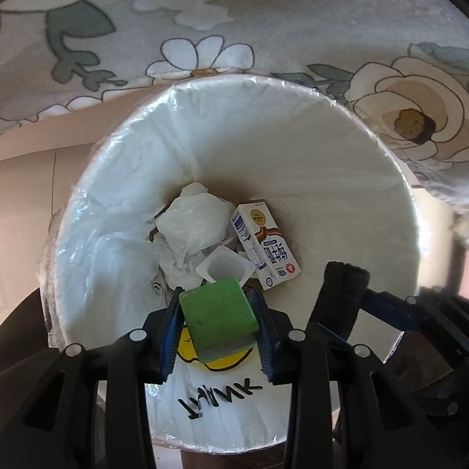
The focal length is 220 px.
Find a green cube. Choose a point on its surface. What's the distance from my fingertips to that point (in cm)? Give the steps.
Where the fingertips would meet: at (220, 297), depth ≈ 13.1 cm
Green cube: at (220, 319), depth ≈ 9.1 cm
Ahead = object depth - fingertip depth = 9.1 - 13.1 = -4.0 cm
Right of the fingertips ≈ 0.0 cm
Down from the fingertips ≈ 0.0 cm
Straight-line distance = √(ahead² + right² + down²) = √((-4.0)² + 0.0² + 0.0²) = 4.0 cm
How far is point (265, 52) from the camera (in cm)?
6.4
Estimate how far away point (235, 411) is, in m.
0.153
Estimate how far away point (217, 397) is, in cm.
16.5
